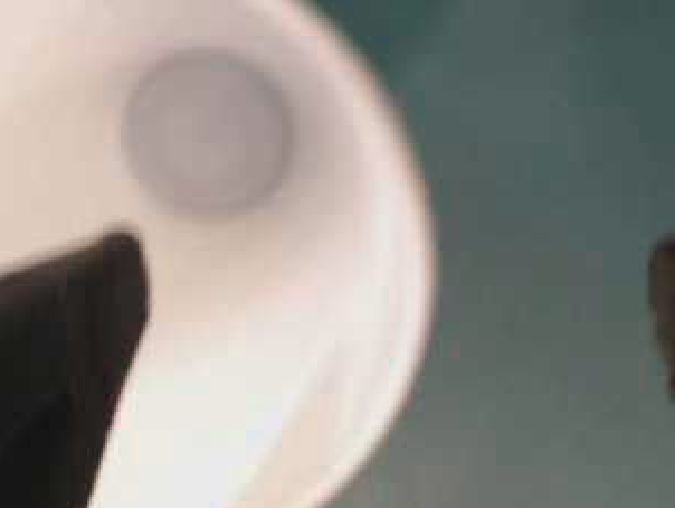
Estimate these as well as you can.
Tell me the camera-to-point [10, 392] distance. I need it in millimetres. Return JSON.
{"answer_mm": 115}
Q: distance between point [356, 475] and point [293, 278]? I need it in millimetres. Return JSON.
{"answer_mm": 42}
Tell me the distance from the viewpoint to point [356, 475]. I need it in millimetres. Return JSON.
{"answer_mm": 267}
